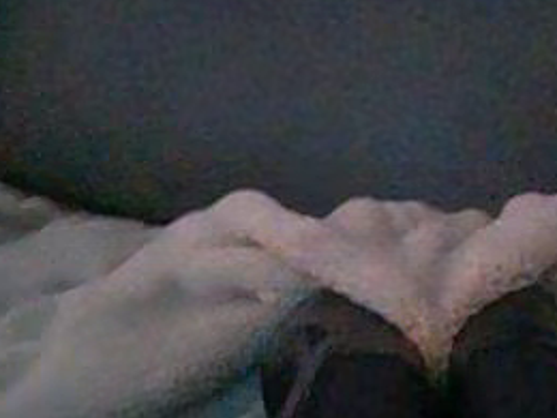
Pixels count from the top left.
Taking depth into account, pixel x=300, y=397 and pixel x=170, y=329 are 3.9 centimeters apart.
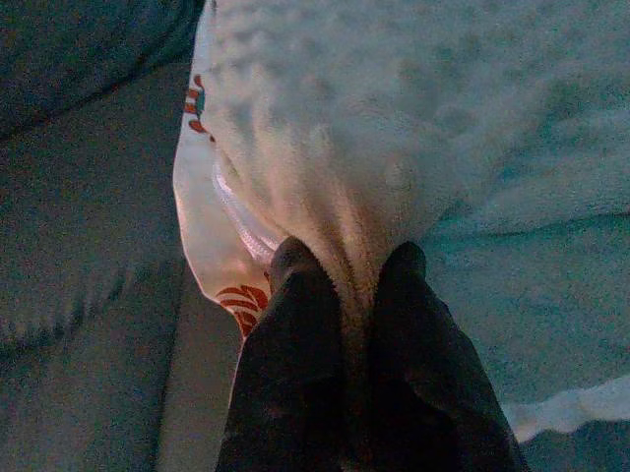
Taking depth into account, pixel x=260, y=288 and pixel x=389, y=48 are 8.6 centimeters apart.
